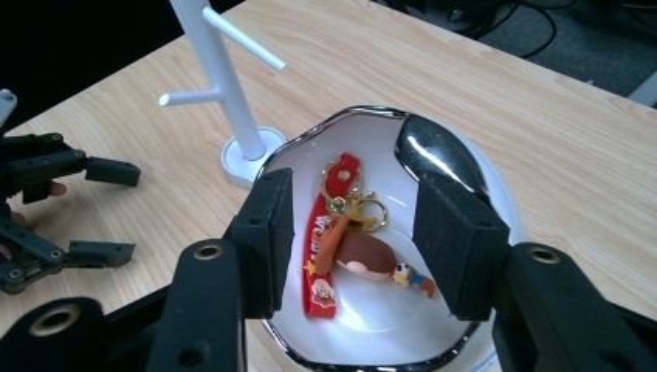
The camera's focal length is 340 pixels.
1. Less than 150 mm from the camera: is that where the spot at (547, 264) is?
Yes
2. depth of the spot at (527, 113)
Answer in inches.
11.5
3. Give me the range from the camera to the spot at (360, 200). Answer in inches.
8.7
